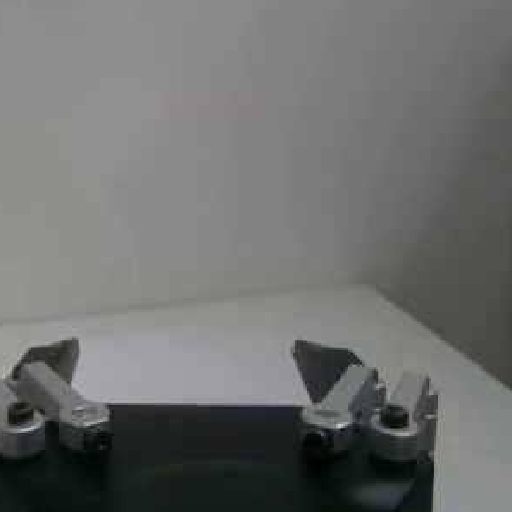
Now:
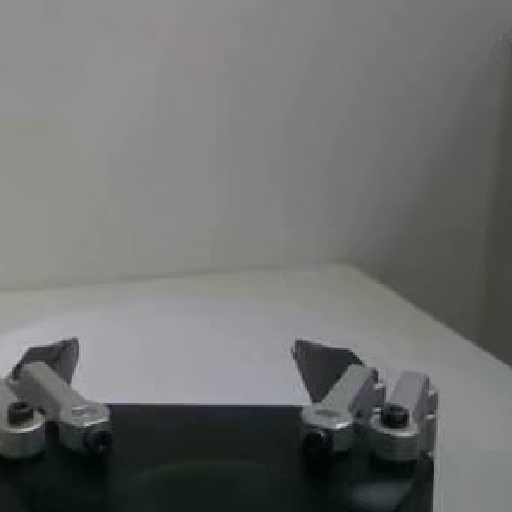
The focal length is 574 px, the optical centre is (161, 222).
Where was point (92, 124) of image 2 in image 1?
[102, 157]
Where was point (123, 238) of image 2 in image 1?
[137, 267]
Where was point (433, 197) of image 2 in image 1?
[453, 213]
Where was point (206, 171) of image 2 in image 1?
[216, 197]
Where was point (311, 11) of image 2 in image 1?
[313, 34]
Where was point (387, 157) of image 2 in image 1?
[401, 175]
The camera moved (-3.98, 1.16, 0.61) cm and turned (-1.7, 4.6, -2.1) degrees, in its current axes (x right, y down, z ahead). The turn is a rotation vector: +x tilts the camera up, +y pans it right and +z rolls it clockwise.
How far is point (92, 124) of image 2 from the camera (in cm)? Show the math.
Same point in image 1: (102, 157)
Lens distortion: small
With the camera's turn undone = (102, 157) rotated by (1.7, -4.6, 2.1) degrees = (57, 136)
Disparity in x = 57 - 92 = -35 px
Pixels from centre = 57 - 161 = -104 px
Depth = (focal length × move right - pixels from centre × move ahead) / disparity = (574 × (-3.98) - (-104) × 0.61) / (-35) = (-2284.52 - (-63.44)) / (-35) = -2221.08 / (-35) = 63.5 cm
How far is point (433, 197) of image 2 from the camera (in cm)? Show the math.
Same point in image 1: (453, 213)
Lens distortion: small
With the camera's turn undone = (453, 213) rotated by (1.7, -4.6, 2.1) degrees = (398, 206)
Disparity in x = 398 - 433 = -35 px
Pixels from centre = 398 - 161 = 237 px
Depth = (focal length × move right - pixels from centre × move ahead) / disparity = (574 × (-3.98) - 237 × 0.61) / (-35) = (-2284.52 - 144.57) / (-35) = -2429.09 / (-35) = 69.4 cm
